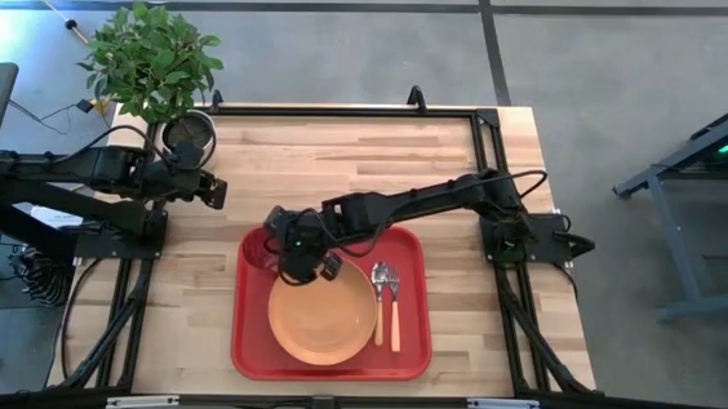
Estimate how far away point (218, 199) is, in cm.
76.9
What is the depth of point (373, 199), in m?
0.68
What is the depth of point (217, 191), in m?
0.77
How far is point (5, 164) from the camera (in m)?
0.68
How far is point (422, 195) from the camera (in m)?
0.67
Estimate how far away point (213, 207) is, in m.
0.77
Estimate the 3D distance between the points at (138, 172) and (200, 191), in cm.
13.8
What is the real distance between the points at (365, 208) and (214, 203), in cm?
28.7
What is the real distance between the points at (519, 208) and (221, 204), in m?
0.53
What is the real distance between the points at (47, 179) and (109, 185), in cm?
12.3
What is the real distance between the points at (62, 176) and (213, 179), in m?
0.25
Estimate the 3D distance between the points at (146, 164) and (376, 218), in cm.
39.5
